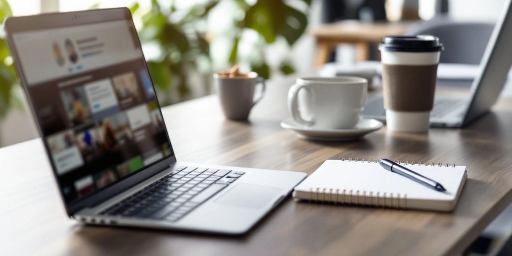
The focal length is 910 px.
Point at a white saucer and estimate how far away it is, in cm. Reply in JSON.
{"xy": [333, 133], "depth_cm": 134.7}
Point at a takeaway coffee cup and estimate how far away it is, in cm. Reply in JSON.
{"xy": [409, 80], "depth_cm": 140.9}
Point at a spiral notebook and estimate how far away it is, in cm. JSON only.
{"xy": [382, 186], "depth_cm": 107.8}
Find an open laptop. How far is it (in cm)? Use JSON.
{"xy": [124, 133], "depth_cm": 109.9}
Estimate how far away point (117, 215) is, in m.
1.005
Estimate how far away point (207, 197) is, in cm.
105.2
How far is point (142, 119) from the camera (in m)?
1.138
